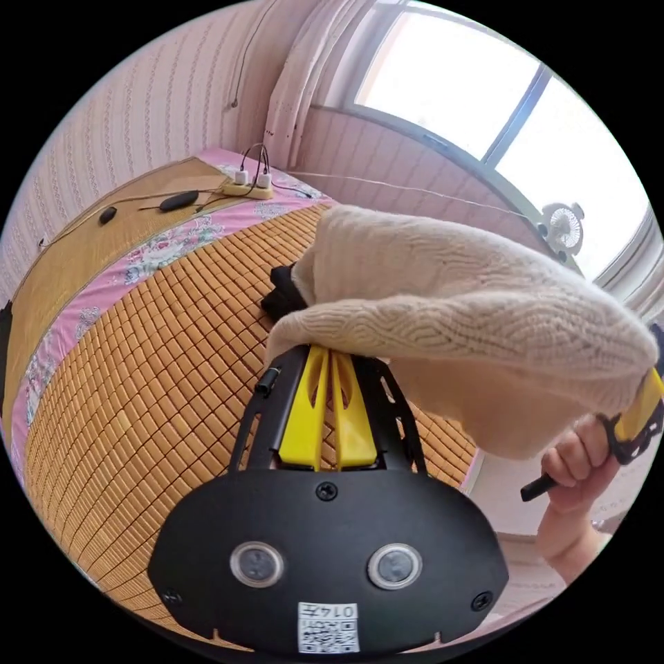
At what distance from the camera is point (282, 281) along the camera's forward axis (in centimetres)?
29.1
